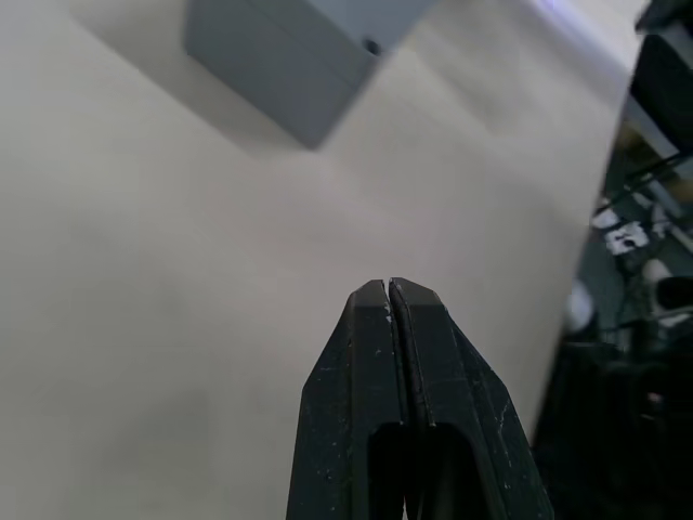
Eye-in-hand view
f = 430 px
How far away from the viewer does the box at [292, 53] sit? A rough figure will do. The estimated depth of the box at [292, 53] from the camera is 16 cm.
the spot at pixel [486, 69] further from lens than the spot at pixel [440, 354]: Yes.
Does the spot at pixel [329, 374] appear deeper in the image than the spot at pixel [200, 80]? No.
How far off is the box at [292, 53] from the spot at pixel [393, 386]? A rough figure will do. The distance of the spot at pixel [393, 386] from the box at [292, 53] is about 14 cm.
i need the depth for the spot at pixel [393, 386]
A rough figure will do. Looking through the camera, the spot at pixel [393, 386] is about 6 cm away.
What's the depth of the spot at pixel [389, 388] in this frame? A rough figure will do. The camera's distance to the spot at pixel [389, 388] comes out to 6 cm.
